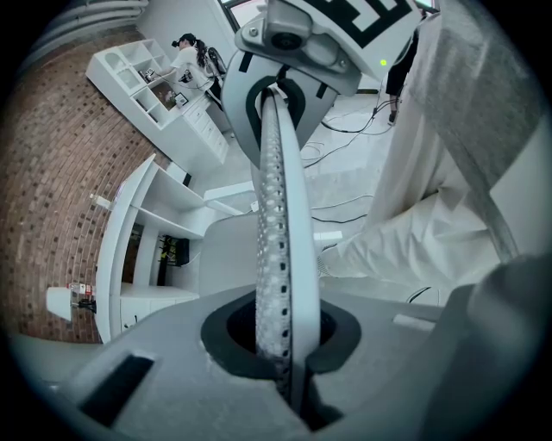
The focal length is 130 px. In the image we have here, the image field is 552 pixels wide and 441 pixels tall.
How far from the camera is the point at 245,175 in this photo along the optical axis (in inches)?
52.18

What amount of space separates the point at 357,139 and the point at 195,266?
6.664 feet

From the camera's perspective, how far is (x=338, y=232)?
824 mm

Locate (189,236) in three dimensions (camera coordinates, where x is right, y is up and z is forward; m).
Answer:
(-0.814, -0.182, 1.088)

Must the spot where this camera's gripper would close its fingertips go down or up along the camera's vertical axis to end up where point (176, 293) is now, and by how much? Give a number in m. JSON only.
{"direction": "down", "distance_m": 0.569}

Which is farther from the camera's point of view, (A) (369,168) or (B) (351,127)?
(B) (351,127)

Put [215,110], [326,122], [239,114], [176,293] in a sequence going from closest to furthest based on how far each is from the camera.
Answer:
1. [239,114]
2. [176,293]
3. [326,122]
4. [215,110]

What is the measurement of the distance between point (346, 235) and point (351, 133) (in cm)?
111.6

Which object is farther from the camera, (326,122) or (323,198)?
(326,122)

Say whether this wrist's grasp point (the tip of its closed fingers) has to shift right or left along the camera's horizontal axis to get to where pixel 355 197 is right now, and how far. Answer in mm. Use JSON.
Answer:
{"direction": "right", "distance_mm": 588}

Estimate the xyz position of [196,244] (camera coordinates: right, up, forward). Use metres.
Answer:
(-0.786, -0.268, 1.156)

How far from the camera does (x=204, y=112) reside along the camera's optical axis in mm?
1143

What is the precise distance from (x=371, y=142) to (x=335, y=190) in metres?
0.744

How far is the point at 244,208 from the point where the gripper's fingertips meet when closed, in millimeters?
1060

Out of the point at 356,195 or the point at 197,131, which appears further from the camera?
the point at 197,131

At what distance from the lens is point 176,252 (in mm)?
1132

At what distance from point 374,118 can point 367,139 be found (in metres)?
0.528

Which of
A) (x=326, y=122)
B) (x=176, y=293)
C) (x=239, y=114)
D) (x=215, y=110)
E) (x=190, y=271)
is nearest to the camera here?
(x=239, y=114)

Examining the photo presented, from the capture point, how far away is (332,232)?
2.737ft

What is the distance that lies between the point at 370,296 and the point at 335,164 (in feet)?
3.377

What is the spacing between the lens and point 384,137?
1.014 meters

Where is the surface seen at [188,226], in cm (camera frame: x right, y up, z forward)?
(-86.4, -9.7, 114.6)

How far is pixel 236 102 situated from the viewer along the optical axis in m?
0.080

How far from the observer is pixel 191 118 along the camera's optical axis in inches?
38.33

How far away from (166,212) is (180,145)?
0.758m

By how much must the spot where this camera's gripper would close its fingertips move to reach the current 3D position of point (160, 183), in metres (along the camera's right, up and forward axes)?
(-0.895, 0.318, 0.685)

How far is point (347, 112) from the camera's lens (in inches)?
51.14
